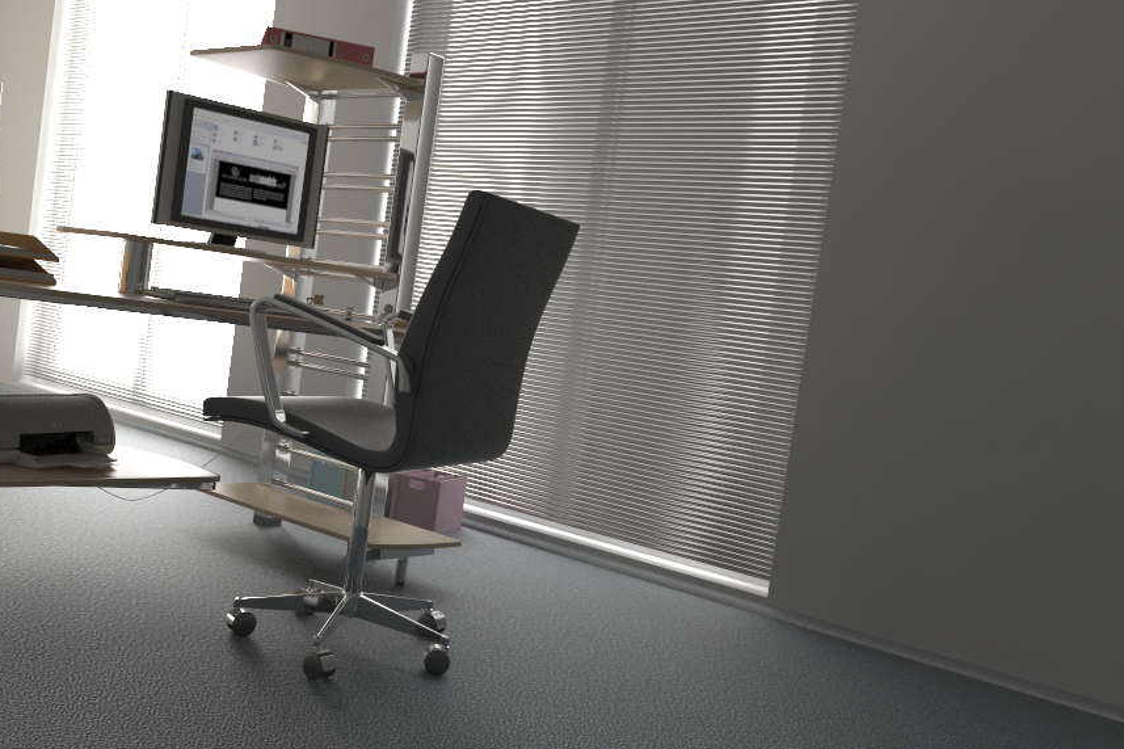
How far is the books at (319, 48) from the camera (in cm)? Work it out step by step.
Edge pixels: (264, 33), (373, 56)
Physical size: about 33.9 cm
Size in the image = sqrt((373 - 264)^2 + (56 - 33)^2) = 111 px
Focal length: about 1160 px
Depth = focal length * physical size / size in the image = 1160 * 33.9 / 111 = 354.3 cm
